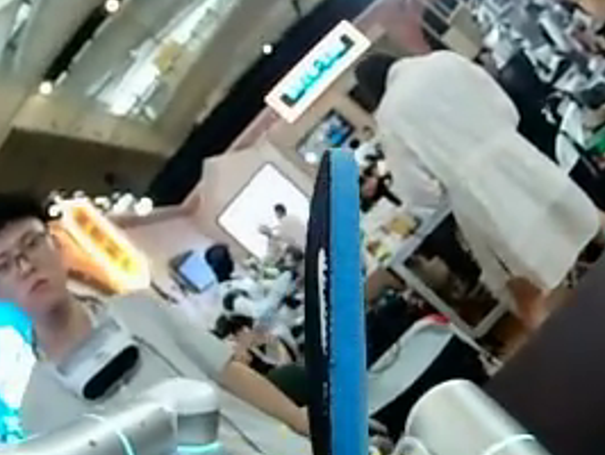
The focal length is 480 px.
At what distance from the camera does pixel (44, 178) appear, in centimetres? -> 596.5
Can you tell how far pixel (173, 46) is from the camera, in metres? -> 6.402
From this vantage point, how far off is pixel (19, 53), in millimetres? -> 4578
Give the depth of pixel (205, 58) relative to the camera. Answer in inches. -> 263.2
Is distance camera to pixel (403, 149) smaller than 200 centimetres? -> yep
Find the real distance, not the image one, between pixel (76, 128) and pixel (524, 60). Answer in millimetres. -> 5483
